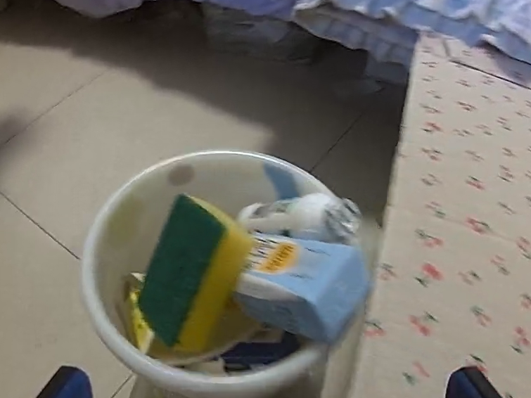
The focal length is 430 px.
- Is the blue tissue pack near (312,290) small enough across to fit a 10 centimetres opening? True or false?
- True.
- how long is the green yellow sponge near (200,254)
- 8.9 centimetres.
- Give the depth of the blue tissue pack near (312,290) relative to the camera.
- 22.8 centimetres.
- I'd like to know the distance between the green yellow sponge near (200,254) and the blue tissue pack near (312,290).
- 7.0 centimetres.
